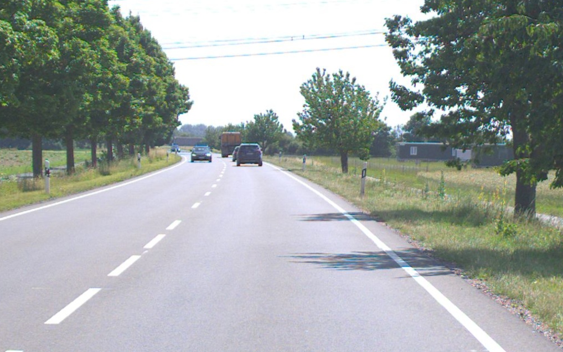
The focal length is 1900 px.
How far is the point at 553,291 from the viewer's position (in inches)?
762

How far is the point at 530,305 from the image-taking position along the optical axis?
59.5 ft

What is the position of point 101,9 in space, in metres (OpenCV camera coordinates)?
(-6.12, -5.62, 64.63)

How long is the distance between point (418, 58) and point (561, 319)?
90.9ft

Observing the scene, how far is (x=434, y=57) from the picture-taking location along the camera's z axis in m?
44.5

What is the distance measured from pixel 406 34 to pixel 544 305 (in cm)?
2641

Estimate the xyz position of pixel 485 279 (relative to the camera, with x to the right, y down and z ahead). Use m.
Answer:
(2.33, 1.17, 21.64)

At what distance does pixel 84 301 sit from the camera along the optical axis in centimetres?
1800

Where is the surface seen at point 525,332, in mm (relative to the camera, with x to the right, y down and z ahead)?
(1983, 1265, 15369)

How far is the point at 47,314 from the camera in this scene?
16805 millimetres

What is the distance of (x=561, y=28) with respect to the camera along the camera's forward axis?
2349cm

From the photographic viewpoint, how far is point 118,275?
71.0ft

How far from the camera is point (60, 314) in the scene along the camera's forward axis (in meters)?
16.8

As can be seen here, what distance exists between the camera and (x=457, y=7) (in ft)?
133
